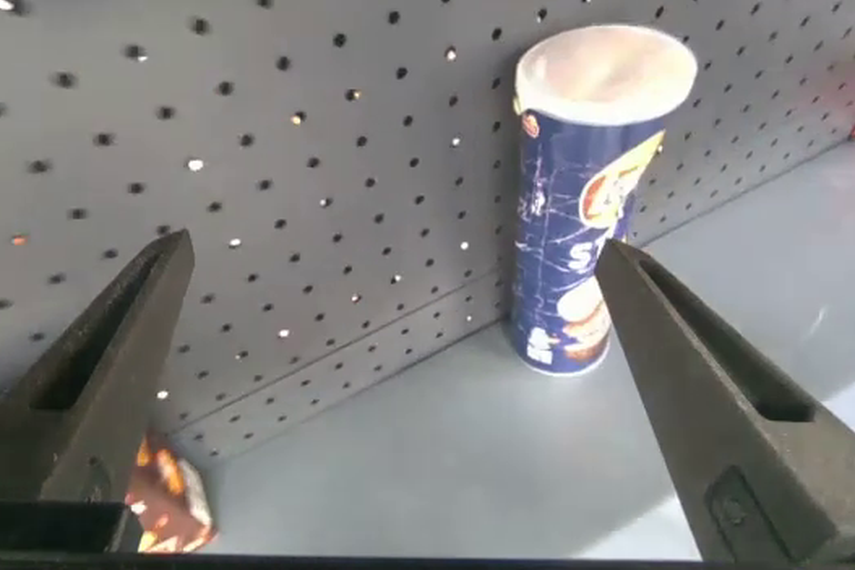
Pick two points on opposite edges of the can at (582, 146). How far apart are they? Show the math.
Physical size ≈ 20.0 cm
Edge pixels: (516, 352), (621, 26)
Apparent size = √((621 - 516)² + (352 - 26)²) = 342 px
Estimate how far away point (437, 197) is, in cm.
28.5
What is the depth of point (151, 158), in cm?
20.1
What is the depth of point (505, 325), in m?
0.386
